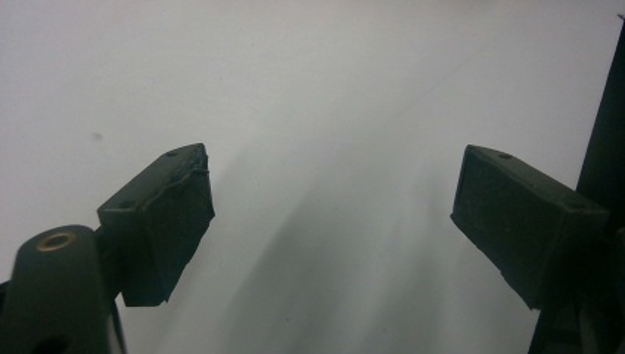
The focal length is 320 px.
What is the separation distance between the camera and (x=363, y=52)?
0.166 metres

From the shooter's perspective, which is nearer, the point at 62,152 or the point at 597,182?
the point at 597,182

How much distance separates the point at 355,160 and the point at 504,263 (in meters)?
0.071

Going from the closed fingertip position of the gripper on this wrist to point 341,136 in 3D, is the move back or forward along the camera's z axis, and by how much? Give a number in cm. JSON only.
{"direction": "forward", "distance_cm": 3.6}

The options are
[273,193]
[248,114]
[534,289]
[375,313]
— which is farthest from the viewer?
[248,114]

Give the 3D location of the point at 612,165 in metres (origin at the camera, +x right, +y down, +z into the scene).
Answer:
(0.119, -0.005, 0.126)

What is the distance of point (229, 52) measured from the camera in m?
0.177

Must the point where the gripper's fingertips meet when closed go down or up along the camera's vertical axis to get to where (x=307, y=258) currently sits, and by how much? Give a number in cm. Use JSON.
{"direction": "down", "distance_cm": 3.5}

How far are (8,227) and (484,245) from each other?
0.612 ft

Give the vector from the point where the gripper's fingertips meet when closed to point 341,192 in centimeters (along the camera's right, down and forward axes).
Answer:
(0.7, 1.1, 2.3)

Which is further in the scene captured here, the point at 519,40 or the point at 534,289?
the point at 519,40

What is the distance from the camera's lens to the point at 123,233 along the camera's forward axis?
0.068 metres

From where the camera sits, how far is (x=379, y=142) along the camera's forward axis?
14.0 centimetres

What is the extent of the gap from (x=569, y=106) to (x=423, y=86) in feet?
0.204

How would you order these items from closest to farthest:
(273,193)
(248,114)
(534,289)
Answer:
(534,289) → (273,193) → (248,114)

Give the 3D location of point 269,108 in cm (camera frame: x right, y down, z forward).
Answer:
(-2.1, -3.3, 15.5)

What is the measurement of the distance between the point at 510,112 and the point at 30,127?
0.771 ft

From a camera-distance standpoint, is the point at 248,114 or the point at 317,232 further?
the point at 248,114

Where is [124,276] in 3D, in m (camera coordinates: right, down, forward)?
(-0.042, 0.022, 0.071)

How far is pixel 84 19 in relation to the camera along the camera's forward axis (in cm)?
20.5

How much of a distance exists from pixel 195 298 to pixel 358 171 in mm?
80

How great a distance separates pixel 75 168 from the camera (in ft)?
0.490

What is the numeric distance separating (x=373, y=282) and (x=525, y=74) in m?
0.121

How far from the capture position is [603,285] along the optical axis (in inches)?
2.43

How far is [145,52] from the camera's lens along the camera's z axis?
18.4 cm

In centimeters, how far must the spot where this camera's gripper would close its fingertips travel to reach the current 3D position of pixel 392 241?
4.0

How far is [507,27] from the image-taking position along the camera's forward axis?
0.539ft
